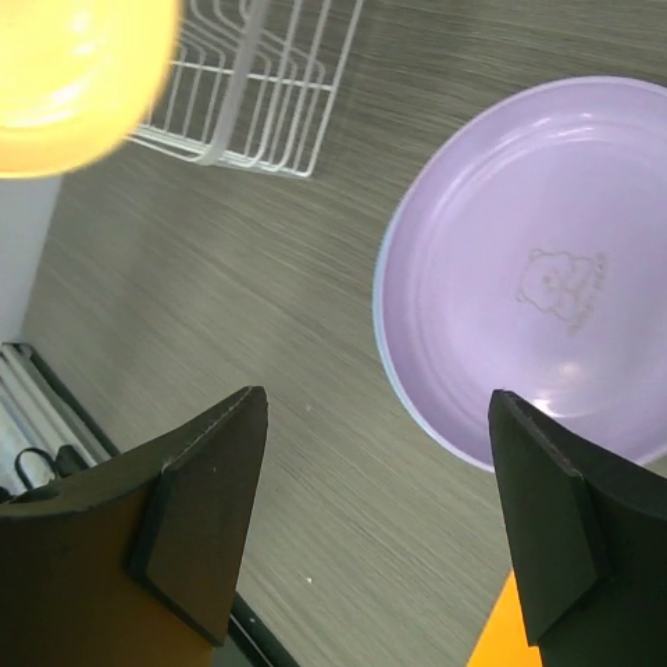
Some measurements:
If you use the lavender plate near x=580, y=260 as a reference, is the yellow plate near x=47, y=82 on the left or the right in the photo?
left
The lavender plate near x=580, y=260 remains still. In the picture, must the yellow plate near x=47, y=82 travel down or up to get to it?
down
